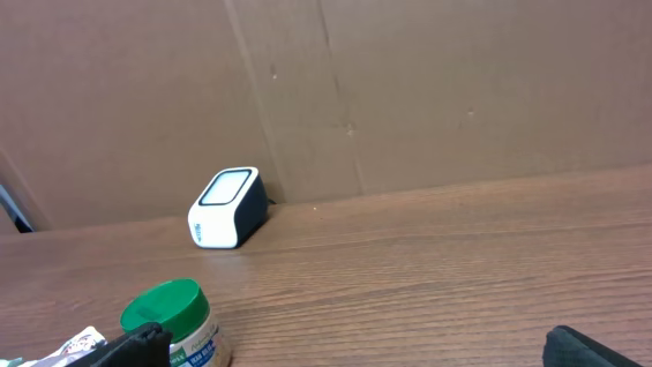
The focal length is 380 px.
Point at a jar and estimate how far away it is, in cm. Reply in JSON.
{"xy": [173, 305], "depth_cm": 31.3}
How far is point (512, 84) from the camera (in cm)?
54.0
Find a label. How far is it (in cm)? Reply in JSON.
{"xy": [199, 353], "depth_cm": 31.8}
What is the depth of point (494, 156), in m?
0.591
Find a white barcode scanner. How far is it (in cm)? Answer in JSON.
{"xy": [226, 215], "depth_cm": 55.2}
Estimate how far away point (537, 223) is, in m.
0.468
